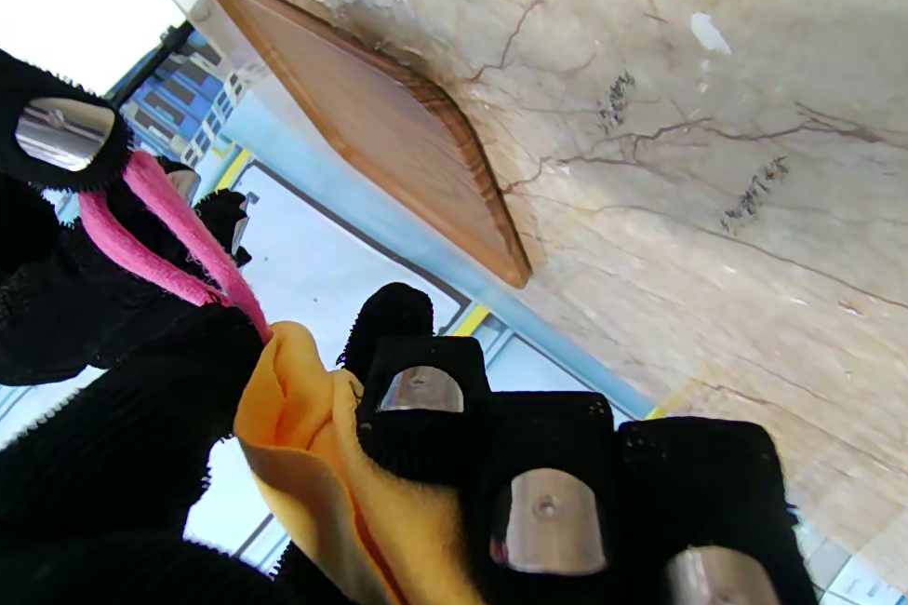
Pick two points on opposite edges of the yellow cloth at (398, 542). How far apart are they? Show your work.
True span ~ 2.0 cm
Edge pixels: (346, 595), (451, 489)
Span in the image = sqrt((451 - 346)**2 + (595 - 489)**2) = 149 px
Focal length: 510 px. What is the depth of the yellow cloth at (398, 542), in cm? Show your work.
Distance = focal length * true span / span in the image = 510 * 2.0 / 149 = 6.8 cm
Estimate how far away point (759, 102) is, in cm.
13.0
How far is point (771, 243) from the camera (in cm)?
16.9
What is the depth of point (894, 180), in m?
0.119
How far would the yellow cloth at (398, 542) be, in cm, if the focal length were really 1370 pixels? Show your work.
Distance = focal length * true span / span in the image = 1370 * 2.0 / 149 = 18.4 cm
